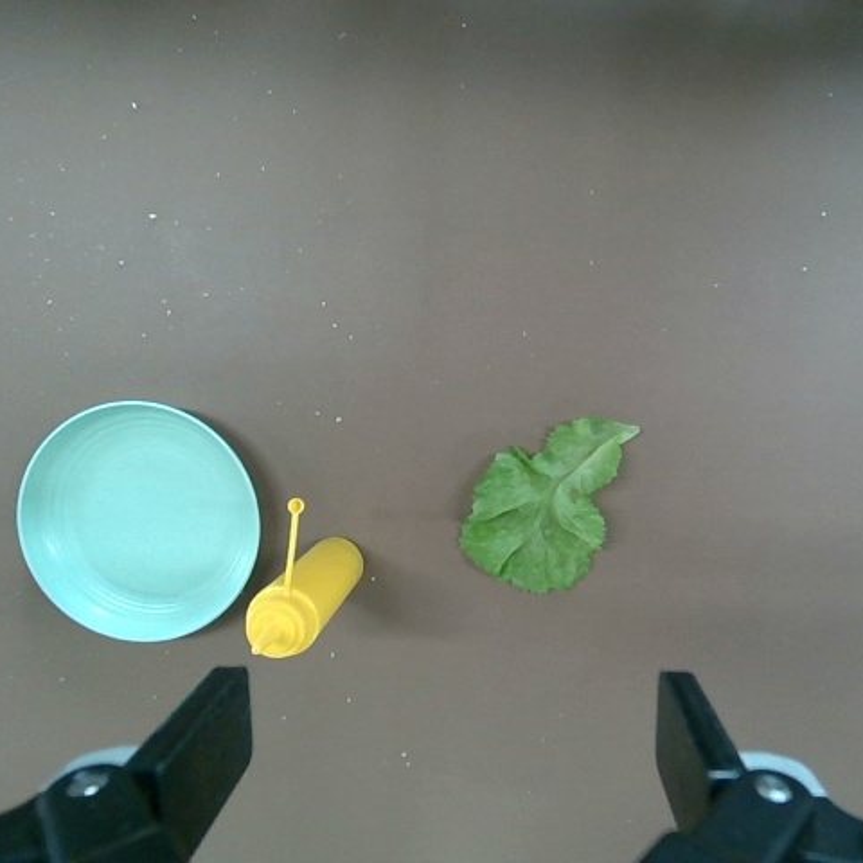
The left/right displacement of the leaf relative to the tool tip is four centimetres to the right.
